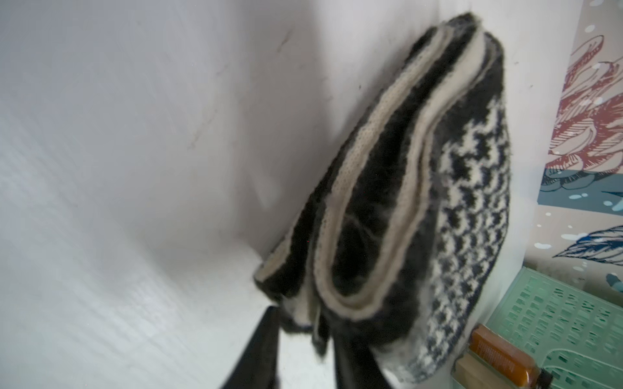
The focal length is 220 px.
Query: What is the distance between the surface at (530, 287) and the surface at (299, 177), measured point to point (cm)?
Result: Looks like 68.3cm.
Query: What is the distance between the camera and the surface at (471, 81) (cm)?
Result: 10.8cm, roughly.
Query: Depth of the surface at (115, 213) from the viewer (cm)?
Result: I'd say 7.9cm.
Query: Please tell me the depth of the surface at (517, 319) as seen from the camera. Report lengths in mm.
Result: I'd estimate 467mm.
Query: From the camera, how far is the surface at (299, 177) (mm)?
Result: Approximately 119mm.
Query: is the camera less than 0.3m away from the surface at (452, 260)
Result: Yep.
